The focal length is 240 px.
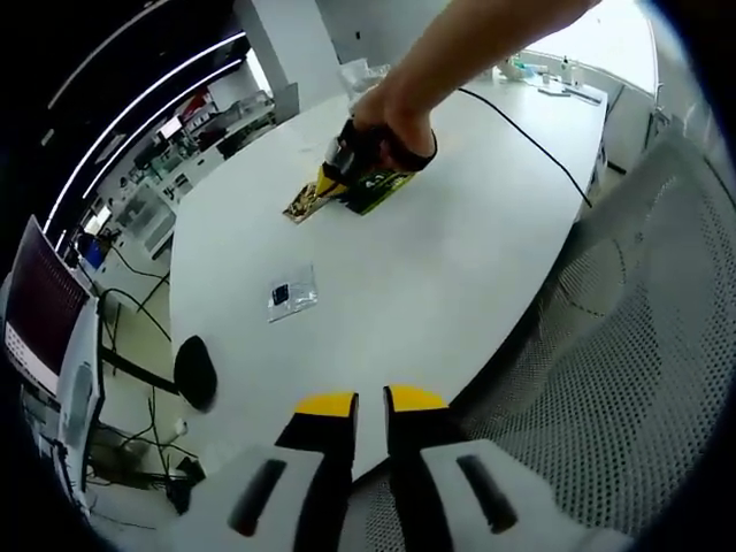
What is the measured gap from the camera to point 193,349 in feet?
0.798

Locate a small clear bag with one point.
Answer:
(289,293)

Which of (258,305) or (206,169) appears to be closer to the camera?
(258,305)

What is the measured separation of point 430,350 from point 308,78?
3.059m

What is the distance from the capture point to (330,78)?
215.7 centimetres

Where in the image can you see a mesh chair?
[621,380]

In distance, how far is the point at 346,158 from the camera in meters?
0.281

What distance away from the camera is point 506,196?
0.271m

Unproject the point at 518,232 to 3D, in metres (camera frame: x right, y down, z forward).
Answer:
(0.165, -0.049, 0.235)

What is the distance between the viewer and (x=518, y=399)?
0.149 meters

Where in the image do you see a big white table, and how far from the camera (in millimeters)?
[460, 242], 249 millimeters

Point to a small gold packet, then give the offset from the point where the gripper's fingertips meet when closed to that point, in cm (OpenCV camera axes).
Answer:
(304, 205), offset (-10.8, -16.7, 25.1)

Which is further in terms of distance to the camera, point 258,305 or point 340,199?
point 340,199

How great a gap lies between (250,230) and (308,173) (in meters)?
0.169

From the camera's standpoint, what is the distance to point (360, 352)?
0.686ft

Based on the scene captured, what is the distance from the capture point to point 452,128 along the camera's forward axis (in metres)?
0.428

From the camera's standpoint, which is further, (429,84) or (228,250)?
(228,250)

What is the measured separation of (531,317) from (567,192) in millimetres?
218

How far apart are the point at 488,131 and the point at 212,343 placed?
0.606 metres

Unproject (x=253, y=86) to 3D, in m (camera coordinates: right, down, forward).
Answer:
(-2.836, -4.560, 3.965)

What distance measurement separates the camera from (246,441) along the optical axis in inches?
6.98
